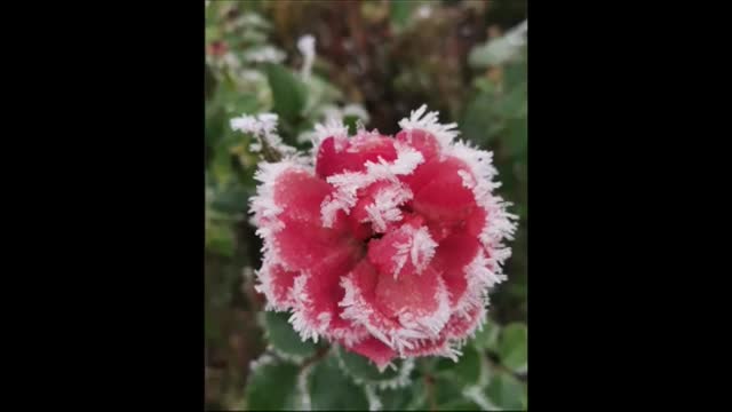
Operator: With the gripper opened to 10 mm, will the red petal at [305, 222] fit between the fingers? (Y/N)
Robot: N
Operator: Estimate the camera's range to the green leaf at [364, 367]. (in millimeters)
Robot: About 363 mm
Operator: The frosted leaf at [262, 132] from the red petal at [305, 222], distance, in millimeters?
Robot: About 38 mm
